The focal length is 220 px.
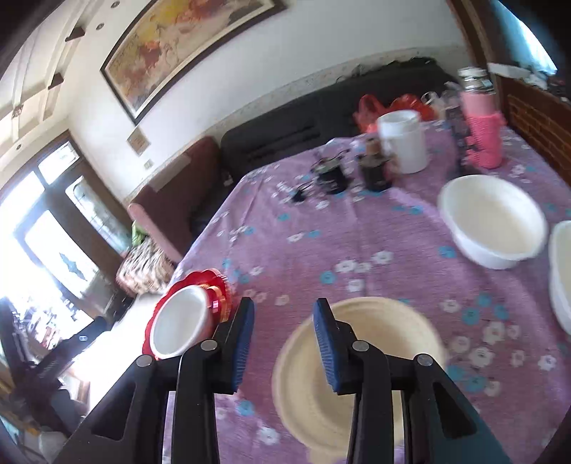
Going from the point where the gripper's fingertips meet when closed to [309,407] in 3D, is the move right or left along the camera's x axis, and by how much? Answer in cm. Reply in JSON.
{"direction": "right", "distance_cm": 2.6}

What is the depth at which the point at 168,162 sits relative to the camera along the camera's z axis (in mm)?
2112

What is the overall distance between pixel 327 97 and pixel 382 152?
1.165 m

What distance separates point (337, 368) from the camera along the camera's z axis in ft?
0.226

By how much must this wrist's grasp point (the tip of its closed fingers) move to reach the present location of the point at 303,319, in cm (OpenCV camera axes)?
(2.7, 5.6, 13.7)

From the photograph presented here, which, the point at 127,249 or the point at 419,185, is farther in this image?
the point at 127,249

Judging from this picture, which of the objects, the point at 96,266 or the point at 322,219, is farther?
the point at 96,266

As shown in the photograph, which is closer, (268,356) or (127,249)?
(268,356)

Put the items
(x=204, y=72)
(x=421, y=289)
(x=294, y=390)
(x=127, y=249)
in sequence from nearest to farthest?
(x=294, y=390), (x=421, y=289), (x=204, y=72), (x=127, y=249)

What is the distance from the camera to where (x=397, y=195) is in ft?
1.087

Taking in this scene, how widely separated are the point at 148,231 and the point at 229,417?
1.444 metres

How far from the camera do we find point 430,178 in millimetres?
319

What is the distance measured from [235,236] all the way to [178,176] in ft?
4.002

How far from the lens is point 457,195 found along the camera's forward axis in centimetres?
20.9

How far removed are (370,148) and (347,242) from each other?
6.78 inches

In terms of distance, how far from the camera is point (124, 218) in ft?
9.095

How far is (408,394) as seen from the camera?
0.183 feet

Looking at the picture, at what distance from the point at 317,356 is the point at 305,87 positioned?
1.725m

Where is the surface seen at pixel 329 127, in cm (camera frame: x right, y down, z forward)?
(30.7, -76.8, 124.5)

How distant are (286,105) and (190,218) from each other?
1099 millimetres

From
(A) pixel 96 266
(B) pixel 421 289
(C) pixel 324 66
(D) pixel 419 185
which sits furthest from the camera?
(A) pixel 96 266

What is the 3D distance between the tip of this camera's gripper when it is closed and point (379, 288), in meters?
0.165

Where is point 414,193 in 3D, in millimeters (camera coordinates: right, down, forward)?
(222, -88, 312)

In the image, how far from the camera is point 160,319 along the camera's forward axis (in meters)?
0.320

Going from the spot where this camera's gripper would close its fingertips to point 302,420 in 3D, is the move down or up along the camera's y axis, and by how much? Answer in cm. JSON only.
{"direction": "down", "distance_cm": 11.6}

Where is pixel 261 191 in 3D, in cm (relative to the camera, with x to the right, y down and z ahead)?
(-5.7, -15.6, 61.0)

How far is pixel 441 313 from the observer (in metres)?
0.181
